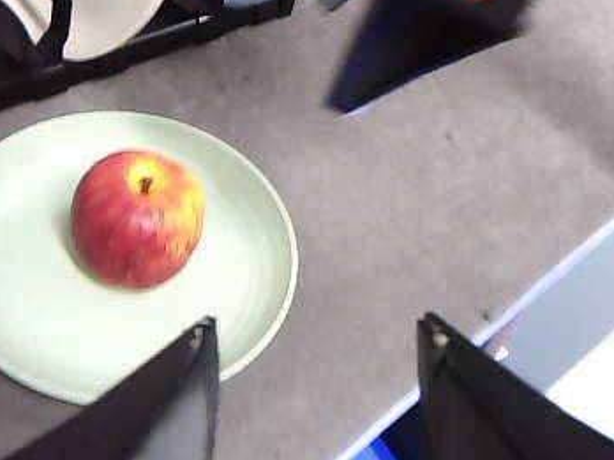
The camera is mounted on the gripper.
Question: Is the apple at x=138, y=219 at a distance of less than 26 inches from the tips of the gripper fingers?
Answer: Yes.

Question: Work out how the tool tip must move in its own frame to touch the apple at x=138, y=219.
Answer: Left by 3.7 inches, then down by 3.7 inches, then forward by 10.7 inches.

